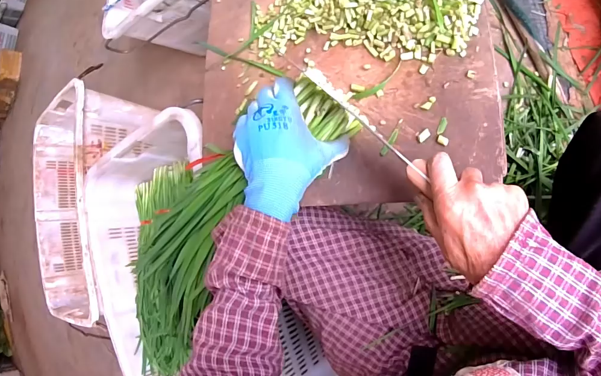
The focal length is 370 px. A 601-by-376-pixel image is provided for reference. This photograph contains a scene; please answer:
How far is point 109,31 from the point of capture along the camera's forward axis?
30.72 inches

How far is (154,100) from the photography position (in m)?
1.244

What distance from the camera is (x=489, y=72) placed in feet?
1.041

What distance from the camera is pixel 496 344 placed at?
35.9 cm

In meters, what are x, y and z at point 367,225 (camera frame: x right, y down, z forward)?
(0.097, 0.054, 0.530)

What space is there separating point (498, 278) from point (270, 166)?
0.216m

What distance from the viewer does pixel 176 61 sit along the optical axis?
115.0 centimetres

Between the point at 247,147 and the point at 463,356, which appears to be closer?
the point at 247,147

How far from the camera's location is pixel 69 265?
110.3 cm

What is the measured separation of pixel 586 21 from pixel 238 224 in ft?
2.524

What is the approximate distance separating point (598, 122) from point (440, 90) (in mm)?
176

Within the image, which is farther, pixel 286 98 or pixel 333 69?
pixel 333 69

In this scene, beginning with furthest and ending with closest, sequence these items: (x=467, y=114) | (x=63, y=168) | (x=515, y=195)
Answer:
(x=63, y=168) > (x=467, y=114) > (x=515, y=195)

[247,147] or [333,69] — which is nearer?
[247,147]

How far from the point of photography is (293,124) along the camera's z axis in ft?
1.137

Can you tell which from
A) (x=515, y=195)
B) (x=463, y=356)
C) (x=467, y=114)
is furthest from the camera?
(x=463, y=356)

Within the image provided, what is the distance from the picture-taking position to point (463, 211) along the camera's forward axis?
0.825 ft

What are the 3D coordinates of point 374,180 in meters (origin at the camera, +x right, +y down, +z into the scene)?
(0.080, -0.009, 0.396)

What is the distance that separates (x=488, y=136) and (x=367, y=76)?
0.153 m

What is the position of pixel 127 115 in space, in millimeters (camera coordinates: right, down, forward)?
(-535, -215, 1028)

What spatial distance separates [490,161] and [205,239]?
1.051 ft

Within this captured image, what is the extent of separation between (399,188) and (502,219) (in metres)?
0.150

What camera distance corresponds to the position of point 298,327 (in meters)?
0.680
